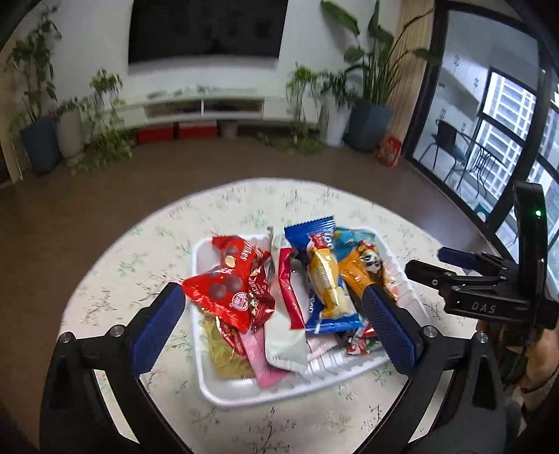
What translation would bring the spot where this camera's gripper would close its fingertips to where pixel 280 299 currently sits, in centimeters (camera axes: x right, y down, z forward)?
(0.7, 3.2, 5.6)

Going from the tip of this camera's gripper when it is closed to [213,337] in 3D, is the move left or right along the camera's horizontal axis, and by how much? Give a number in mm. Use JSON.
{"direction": "left", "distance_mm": 53}

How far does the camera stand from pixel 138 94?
1330 millimetres

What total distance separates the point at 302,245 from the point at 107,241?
0.986m

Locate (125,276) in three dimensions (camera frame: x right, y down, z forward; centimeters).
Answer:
(-18.6, 6.5, 22.2)

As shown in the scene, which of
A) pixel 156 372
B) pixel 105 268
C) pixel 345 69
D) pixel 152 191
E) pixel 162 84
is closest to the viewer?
pixel 156 372

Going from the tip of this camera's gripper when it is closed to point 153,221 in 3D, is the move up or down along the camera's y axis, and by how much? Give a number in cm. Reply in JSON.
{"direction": "up", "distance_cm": 4.1}

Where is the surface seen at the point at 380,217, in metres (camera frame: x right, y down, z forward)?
(0.199, -0.014, 0.364)

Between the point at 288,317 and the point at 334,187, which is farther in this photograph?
the point at 334,187

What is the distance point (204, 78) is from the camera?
1.486 meters

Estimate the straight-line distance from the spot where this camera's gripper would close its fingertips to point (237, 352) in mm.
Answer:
90

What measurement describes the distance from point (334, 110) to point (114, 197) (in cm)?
192.3

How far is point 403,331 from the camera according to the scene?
0.064 metres

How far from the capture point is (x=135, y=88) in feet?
4.182

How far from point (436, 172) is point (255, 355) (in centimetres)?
297.5

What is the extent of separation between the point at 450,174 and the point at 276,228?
2.829m

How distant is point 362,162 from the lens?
6.154 ft

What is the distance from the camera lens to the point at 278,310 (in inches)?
7.26

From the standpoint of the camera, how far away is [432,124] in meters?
1.946

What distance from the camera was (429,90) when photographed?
171.1cm

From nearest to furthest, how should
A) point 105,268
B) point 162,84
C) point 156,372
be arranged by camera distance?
point 156,372 → point 105,268 → point 162,84

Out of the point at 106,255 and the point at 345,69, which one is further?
the point at 345,69

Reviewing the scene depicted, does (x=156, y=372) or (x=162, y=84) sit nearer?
(x=156, y=372)

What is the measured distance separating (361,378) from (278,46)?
2162 mm

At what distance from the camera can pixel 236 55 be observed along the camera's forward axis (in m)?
1.403

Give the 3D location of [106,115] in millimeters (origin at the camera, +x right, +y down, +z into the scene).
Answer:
(-1225, -809, 1075)

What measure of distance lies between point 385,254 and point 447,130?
2763mm
